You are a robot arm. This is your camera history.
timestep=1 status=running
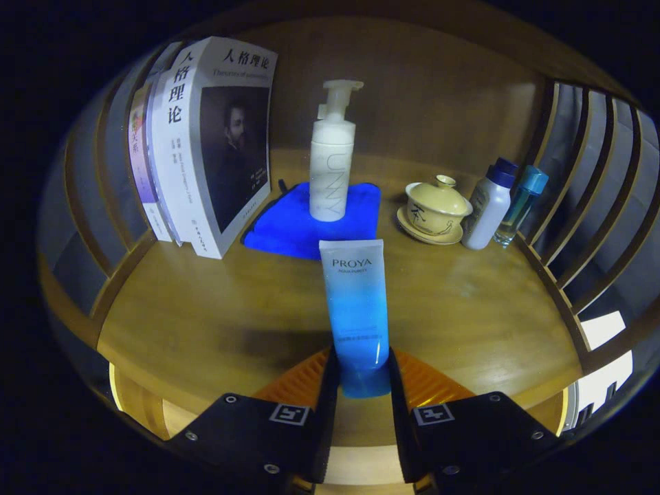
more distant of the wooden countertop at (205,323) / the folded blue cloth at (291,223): the folded blue cloth
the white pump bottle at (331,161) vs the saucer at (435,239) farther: the saucer
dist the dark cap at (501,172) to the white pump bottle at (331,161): 18 cm
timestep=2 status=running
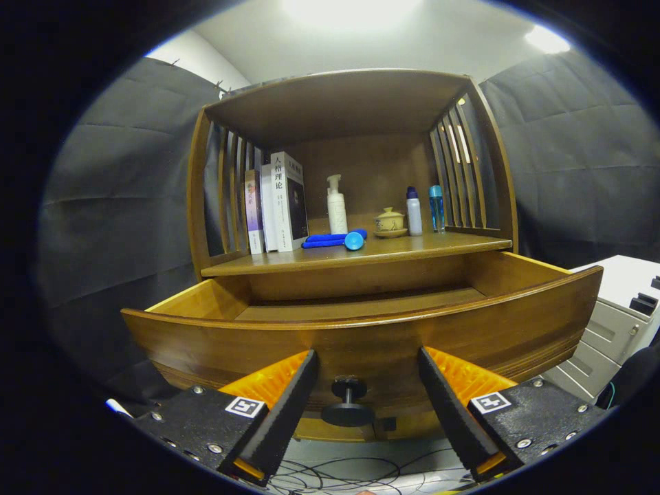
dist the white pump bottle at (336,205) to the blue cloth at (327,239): 11 cm
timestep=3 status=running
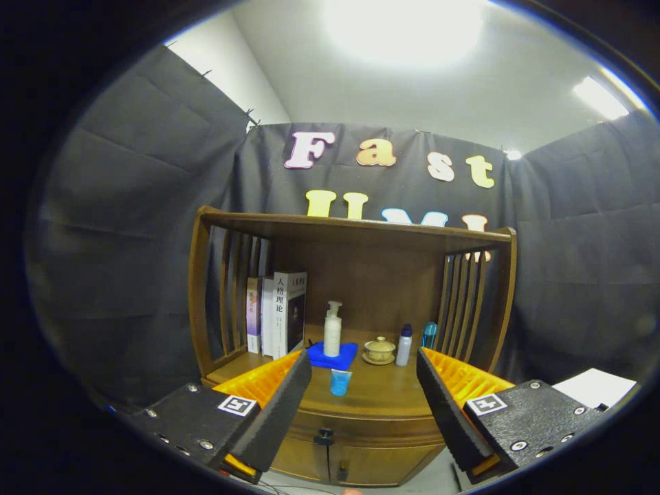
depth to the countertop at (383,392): 37 cm
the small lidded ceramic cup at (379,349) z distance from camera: 50 cm
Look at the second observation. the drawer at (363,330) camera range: 13 cm
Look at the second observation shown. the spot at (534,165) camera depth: 66 cm
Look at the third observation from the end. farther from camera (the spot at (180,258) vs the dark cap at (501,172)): the spot at (180,258)
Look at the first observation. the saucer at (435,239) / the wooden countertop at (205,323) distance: 26 cm
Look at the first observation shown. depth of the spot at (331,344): 15 cm
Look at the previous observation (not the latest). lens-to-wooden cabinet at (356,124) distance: 53 cm
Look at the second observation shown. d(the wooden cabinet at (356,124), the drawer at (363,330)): 60 cm
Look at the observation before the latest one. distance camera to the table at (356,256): 32 cm
